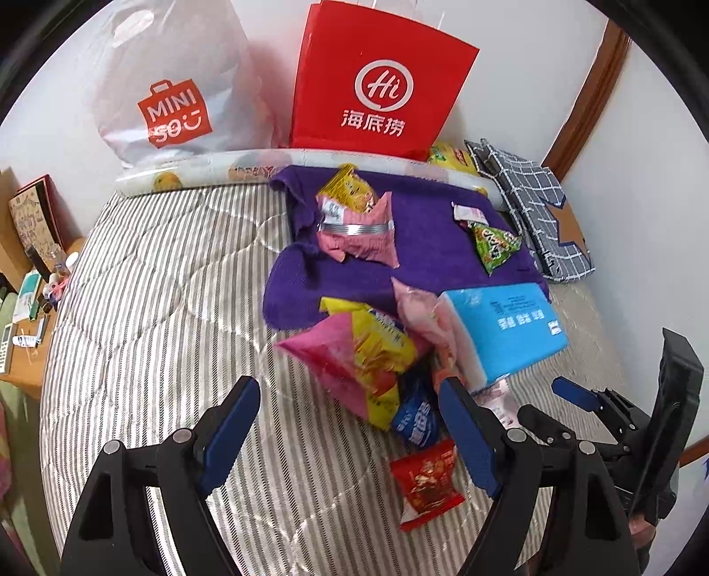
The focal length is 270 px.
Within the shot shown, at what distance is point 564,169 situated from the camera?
51.6cm

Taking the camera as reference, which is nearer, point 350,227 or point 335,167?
point 350,227

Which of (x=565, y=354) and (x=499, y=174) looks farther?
(x=499, y=174)

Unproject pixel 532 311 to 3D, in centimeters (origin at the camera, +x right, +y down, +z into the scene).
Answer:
(18.6, 0.3, 23.3)

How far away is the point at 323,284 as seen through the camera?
258mm

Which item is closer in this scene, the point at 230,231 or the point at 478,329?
the point at 478,329

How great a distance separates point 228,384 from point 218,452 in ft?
0.449

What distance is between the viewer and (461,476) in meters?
0.190

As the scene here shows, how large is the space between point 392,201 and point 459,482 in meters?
0.353

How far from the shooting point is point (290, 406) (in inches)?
7.77

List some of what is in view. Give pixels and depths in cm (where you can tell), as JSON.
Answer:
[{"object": "purple towel", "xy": [426, 261], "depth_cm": 31.5}, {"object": "green packet", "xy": [494, 243], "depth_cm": 31.3}, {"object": "wooden bedside stand", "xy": [29, 371]}, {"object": "small red packet", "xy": [428, 481], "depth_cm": 15.6}, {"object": "pink bag", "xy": [359, 230], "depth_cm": 24.8}, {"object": "blue packet", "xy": [417, 425], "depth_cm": 18.1}]

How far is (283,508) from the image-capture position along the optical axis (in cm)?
15.1

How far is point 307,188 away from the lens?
32.8cm

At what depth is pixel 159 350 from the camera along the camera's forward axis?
190 mm

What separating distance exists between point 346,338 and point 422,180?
0.311m

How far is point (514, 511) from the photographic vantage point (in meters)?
0.042

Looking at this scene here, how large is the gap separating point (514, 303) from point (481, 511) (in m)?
0.200

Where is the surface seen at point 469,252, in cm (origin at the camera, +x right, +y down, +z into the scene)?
(16.5, -7.8, 34.7)
